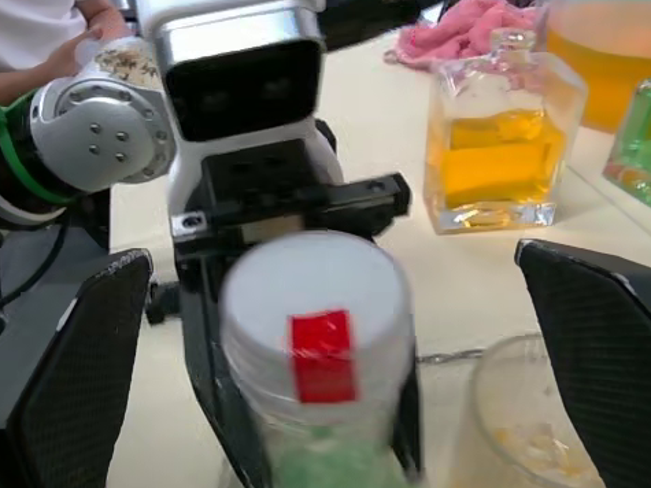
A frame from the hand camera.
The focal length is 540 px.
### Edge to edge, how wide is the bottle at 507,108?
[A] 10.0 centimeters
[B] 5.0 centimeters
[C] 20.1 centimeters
A

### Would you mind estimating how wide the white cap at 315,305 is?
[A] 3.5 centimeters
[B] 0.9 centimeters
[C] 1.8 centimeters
A

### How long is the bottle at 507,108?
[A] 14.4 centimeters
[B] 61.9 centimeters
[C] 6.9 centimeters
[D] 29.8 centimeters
A

